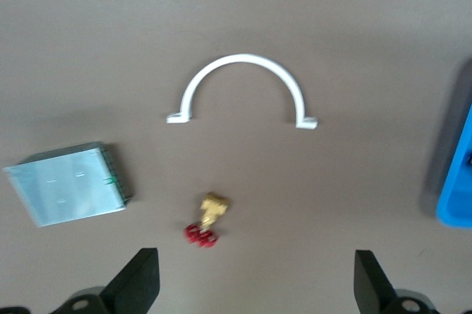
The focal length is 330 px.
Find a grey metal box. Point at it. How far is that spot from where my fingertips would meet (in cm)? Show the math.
Where the fingertips would meet: at (256, 267), depth ~ 16.4 cm
Grey metal box: at (67, 184), depth ~ 45.5 cm
Ahead = object depth - fingertip depth = 45.5 - 16.4 = 29.1 cm
Right of the fingertips ~ -27.9 cm
Down from the fingertips ~ -0.3 cm
Distance = sqrt(ahead**2 + right**2 + down**2) = sqrt(29.1**2 + (-27.9)**2 + (-0.3)**2) = 40.3 cm
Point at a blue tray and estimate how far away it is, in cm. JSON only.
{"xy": [469, 202], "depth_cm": 53.0}
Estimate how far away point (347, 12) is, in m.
0.42
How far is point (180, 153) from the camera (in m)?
0.48
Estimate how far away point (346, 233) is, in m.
0.55
